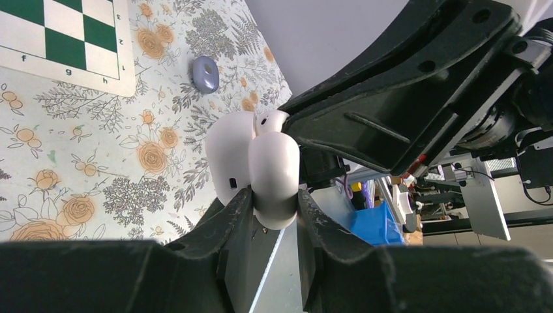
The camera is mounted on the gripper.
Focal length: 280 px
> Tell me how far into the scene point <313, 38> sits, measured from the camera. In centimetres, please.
71.3
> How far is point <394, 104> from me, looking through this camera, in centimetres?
15.6
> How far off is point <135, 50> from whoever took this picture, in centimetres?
37.8
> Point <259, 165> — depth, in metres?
0.122
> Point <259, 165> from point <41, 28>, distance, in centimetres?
31.9
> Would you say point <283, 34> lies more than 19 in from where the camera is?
Yes.
